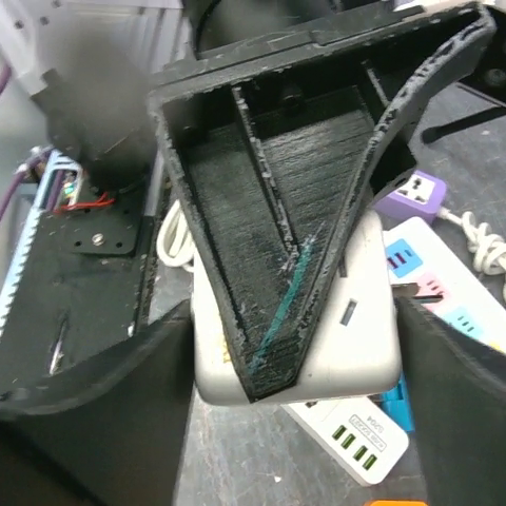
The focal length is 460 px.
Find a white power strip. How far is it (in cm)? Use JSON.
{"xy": [347, 424], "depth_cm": 35.8}
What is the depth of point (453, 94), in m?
0.600
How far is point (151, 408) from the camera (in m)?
0.097
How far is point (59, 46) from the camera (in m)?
0.354
